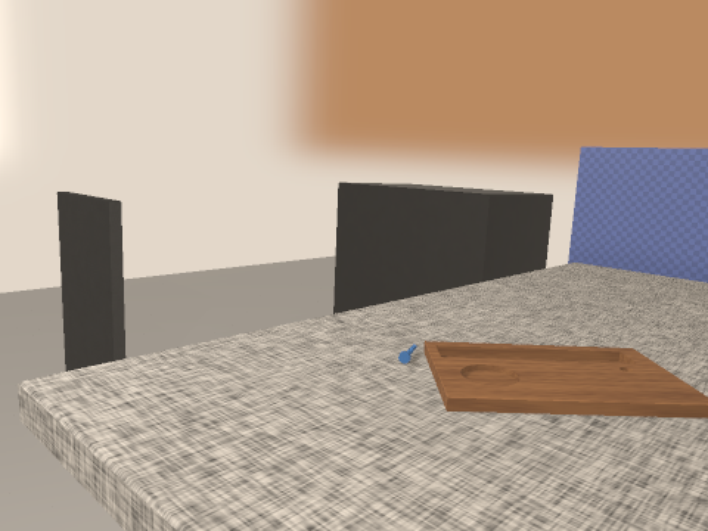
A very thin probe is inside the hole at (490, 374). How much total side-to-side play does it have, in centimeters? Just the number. 4.2
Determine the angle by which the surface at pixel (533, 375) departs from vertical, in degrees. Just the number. 90
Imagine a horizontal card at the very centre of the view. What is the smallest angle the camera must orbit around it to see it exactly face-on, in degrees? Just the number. 80
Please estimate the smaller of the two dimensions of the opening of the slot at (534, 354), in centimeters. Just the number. 2.9
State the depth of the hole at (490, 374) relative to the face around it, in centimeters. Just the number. 0.5
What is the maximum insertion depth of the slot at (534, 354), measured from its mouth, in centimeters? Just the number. 0.8
